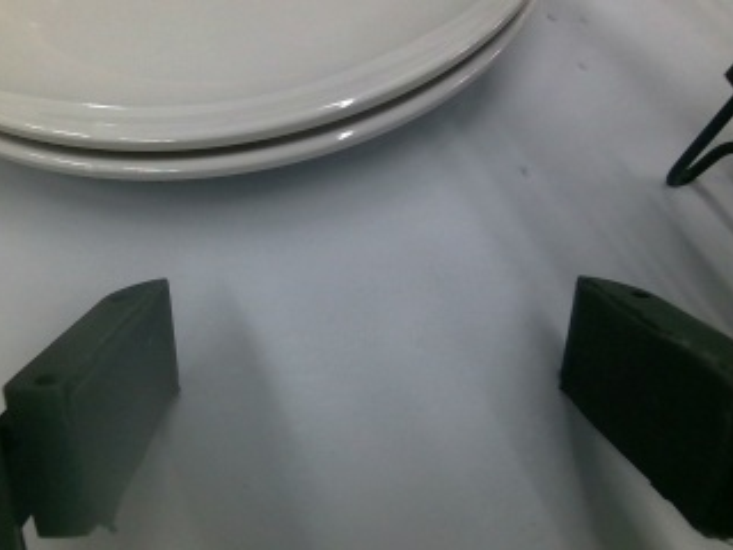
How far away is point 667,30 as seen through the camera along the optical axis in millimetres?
156

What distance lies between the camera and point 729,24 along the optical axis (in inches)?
6.23

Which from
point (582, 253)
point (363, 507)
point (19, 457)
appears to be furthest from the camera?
point (582, 253)

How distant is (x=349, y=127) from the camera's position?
10.8cm

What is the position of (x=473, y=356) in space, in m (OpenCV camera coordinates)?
(0.022, 0.017, 0.107)

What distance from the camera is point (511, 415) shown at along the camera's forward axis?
0.101m

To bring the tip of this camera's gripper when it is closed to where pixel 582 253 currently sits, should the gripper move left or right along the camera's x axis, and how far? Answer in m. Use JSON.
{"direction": "right", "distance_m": 0.051}

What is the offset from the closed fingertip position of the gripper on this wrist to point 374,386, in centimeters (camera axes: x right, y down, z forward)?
(0.2, 1.7, -1.0)

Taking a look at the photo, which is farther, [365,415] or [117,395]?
[365,415]

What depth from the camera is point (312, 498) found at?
0.093 meters

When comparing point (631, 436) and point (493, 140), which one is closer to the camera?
point (631, 436)

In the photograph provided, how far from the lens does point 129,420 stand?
2.76 inches

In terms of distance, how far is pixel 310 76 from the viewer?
13.7 cm

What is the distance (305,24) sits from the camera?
14.3 cm

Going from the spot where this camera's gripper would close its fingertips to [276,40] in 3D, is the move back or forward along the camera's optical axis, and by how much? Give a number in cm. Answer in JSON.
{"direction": "forward", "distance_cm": 2.7}

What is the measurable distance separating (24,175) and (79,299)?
0.044 meters

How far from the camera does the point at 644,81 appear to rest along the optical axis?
0.147m

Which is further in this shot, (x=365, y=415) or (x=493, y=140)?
(x=493, y=140)

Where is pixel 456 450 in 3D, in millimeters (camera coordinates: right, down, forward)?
(17, 34, 98)

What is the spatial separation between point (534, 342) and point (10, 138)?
12.3cm

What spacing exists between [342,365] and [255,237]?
0.125ft

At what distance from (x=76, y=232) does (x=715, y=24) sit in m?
0.192

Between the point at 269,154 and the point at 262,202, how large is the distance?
2.1 centimetres

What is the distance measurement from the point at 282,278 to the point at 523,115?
0.081 meters

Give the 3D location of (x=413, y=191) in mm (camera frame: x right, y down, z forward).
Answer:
(12, -21, 127)

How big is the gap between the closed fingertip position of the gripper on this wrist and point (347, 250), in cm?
1.4

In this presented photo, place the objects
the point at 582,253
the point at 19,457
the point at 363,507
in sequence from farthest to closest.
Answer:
1. the point at 582,253
2. the point at 363,507
3. the point at 19,457
